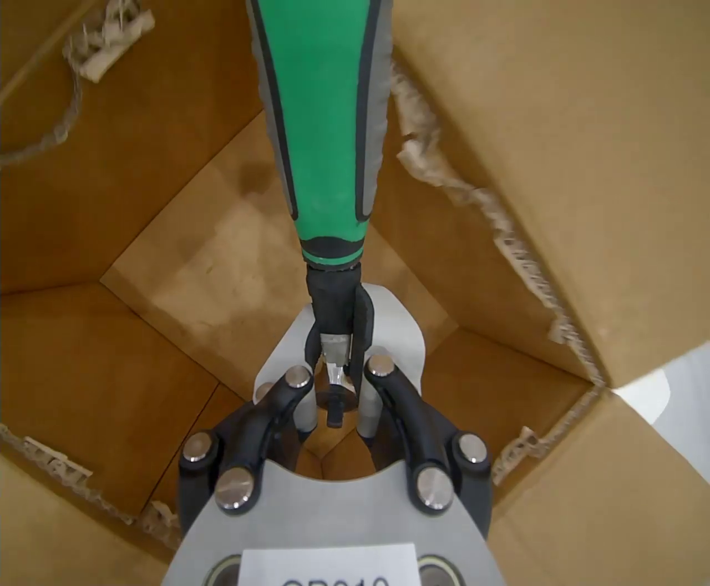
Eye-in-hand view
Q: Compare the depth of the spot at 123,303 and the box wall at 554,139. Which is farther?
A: the spot at 123,303
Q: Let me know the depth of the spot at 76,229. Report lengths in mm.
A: 161 mm
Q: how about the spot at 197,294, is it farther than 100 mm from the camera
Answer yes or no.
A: yes
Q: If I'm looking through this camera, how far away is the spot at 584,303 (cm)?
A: 13.6 cm
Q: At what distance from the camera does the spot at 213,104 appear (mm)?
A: 168 mm
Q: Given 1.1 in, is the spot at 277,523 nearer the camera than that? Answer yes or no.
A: no
